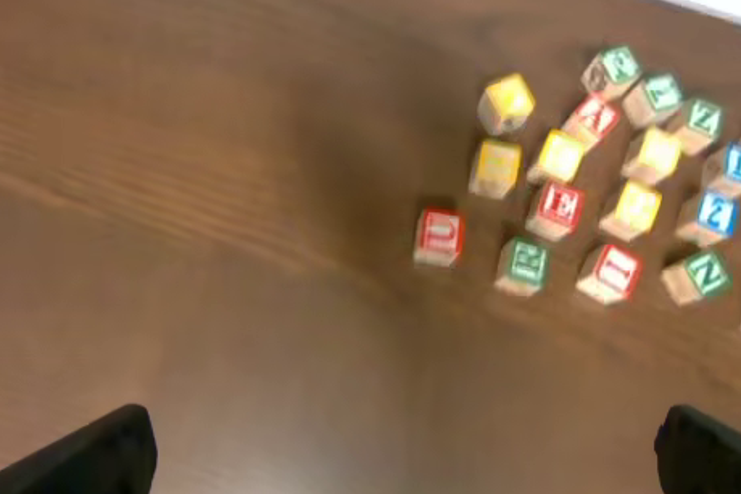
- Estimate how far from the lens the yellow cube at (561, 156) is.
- Roughly 40.0 centimetres.
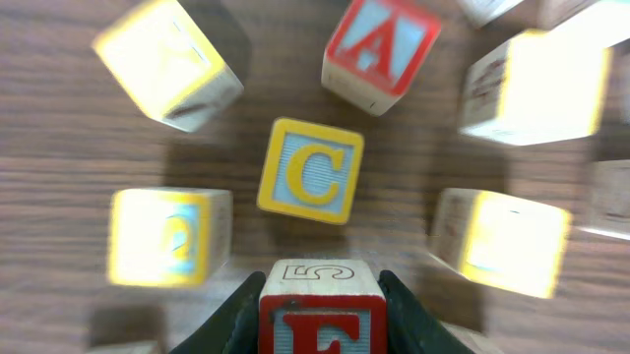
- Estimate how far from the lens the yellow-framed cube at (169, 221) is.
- Roughly 10.2 centimetres.
